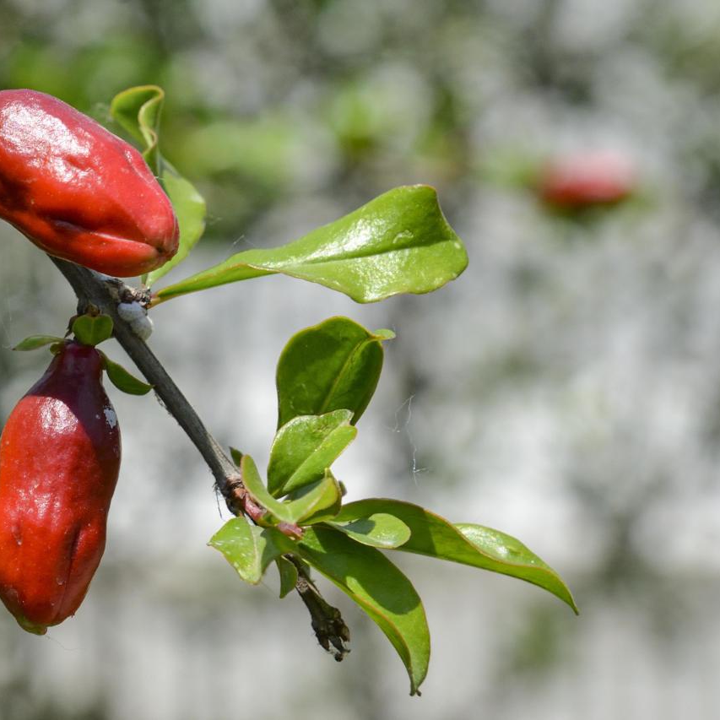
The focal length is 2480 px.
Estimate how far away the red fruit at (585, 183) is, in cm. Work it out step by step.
Opposite edges: (536, 190), (633, 173)
True size ≈ 5.9 cm
Size in pixels = √((633 - 536)² + (190 - 173)²) = 98 px
Depth = focal length · true size / size in pixels = 2480 · 5.9 / 98 = 149.3 cm
